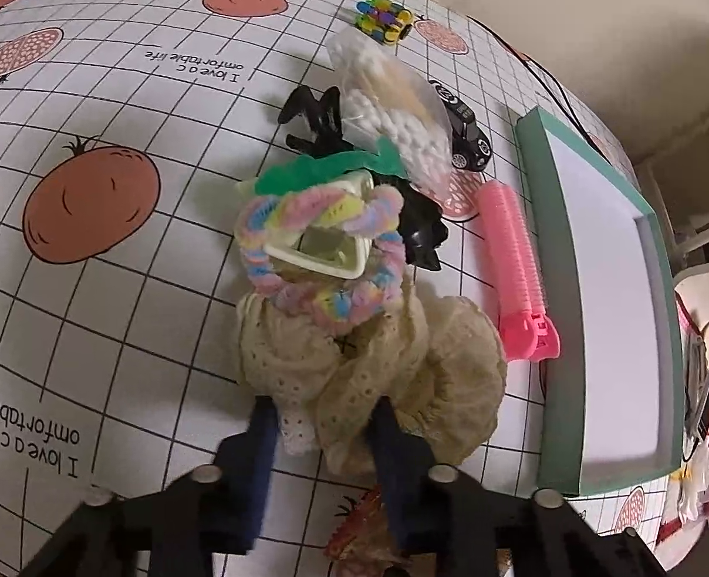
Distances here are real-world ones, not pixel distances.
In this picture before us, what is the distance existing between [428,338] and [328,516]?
82 millimetres

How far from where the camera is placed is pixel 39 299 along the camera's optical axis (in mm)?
106

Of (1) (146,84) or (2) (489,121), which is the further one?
(2) (489,121)

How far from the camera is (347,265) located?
11.5cm

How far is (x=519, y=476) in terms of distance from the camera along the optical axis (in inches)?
6.54

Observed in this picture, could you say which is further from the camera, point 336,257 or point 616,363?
point 616,363

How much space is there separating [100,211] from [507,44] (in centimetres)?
49.6

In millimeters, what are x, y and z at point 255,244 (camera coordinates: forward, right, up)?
(112, -32, 14)

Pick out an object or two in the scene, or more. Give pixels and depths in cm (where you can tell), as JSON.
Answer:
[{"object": "clear brown snack packet", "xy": [363, 523]}, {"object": "green box", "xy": [550, 240], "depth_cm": 21.8}, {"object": "colourful toy", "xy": [384, 19], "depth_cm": 22.3}, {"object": "cream lace scrunchie", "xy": [380, 368]}, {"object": "pastel fuzzy ring", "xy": [262, 263]}]

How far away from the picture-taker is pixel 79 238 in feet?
0.398

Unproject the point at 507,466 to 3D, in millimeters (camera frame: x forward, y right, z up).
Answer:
(165, 85, -93)

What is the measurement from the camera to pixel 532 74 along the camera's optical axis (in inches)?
14.46

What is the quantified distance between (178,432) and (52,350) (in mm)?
62

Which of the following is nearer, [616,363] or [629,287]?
[616,363]

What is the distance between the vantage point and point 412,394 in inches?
5.11

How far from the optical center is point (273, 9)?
22.2 cm

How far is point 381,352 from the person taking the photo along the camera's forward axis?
0.118m

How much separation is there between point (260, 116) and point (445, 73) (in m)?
0.185
